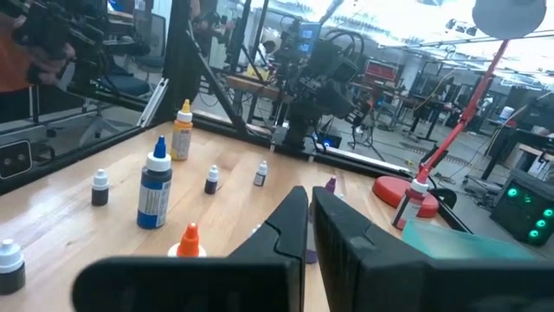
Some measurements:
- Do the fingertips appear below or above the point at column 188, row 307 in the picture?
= above
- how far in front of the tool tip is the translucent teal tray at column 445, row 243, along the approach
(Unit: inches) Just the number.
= 10.1
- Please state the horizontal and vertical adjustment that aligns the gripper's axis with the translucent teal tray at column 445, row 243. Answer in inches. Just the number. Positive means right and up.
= [9.7, -8.6]
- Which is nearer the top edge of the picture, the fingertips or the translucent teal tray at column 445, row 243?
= the fingertips
